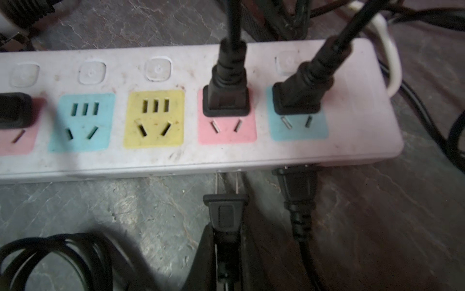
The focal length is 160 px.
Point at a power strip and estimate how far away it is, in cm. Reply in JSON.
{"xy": [175, 156], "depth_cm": 9.1}
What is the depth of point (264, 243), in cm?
10.7
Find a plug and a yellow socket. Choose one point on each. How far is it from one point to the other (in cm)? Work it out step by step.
Plug: pixel (224, 211), depth: about 8.5 cm
Yellow socket: pixel (154, 117), depth: about 9.6 cm
Difference in the image plane: about 6.3 cm
Depth difference = 9.6 - 8.5 = 1.1 cm
Distance = sqrt(difference in the image plane^2 + depth difference^2) = sqrt(6.3^2 + 1.1^2) = 6.4 cm
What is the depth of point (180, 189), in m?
0.116
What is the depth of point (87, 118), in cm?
9.6
